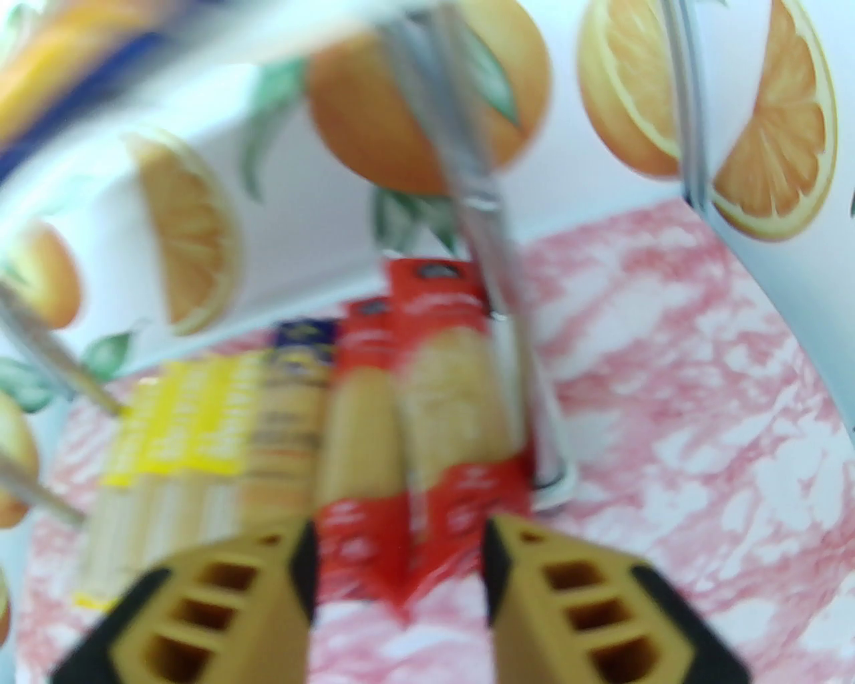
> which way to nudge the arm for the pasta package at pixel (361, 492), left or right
Left.
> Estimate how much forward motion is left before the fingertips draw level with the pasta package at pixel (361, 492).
12.9 centimetres.
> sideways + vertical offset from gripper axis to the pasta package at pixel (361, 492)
Left: 2.7 centimetres; down: 13.0 centimetres.
